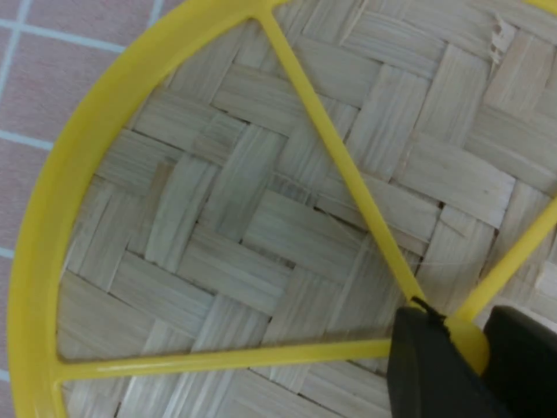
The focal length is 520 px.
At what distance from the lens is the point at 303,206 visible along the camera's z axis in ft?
0.438

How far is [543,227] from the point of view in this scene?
0.428ft

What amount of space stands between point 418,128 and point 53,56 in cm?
13.0

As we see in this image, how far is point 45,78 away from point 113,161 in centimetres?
6.8

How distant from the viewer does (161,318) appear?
0.131 meters

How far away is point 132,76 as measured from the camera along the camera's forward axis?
0.453 feet

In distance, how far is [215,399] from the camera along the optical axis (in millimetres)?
128

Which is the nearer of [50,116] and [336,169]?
[336,169]

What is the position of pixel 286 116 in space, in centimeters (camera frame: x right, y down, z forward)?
(0.2, -2.4, 13.8)

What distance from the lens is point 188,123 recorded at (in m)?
0.139

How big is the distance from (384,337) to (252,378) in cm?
3.4

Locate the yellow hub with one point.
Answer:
[466, 343]

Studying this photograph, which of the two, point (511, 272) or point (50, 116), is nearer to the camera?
point (511, 272)

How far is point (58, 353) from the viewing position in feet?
0.431

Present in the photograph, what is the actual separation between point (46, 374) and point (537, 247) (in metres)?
0.126

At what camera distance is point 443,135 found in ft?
0.449

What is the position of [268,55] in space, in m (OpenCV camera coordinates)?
(-0.003, -0.041, 0.141)
